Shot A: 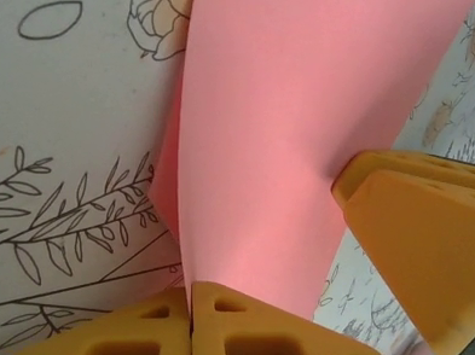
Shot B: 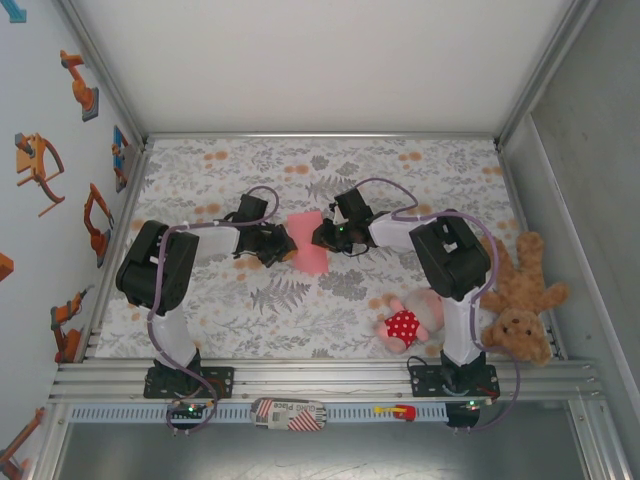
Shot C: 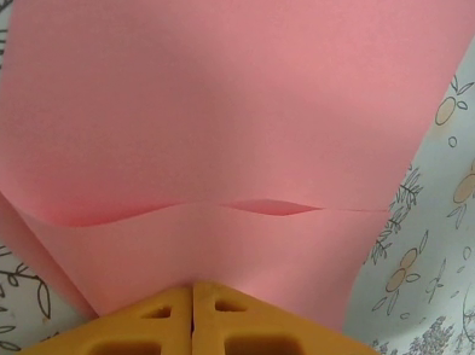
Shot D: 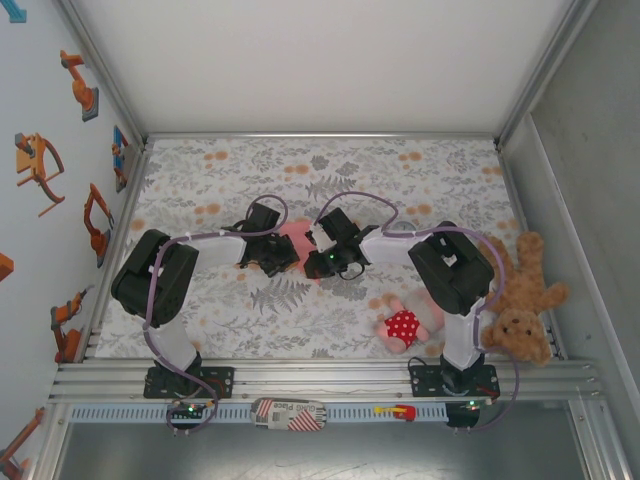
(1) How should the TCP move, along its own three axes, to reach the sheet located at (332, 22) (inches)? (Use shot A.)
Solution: right 1.1 in, up 2.0 in, forward 1.0 in
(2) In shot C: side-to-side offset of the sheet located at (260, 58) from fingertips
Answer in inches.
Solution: right 0.4 in
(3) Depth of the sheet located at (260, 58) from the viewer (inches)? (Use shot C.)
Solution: 3.1 in
